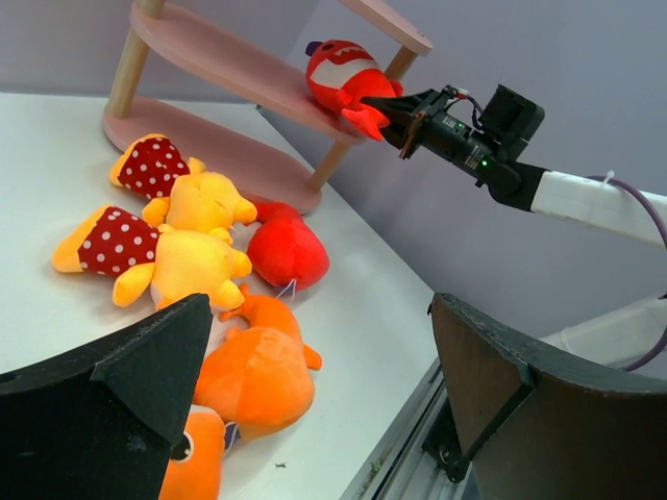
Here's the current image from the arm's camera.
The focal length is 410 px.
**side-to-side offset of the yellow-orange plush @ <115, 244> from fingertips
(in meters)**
Just about 0.228 m to the left.

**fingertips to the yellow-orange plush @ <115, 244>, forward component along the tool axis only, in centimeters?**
20.0 cm forward.

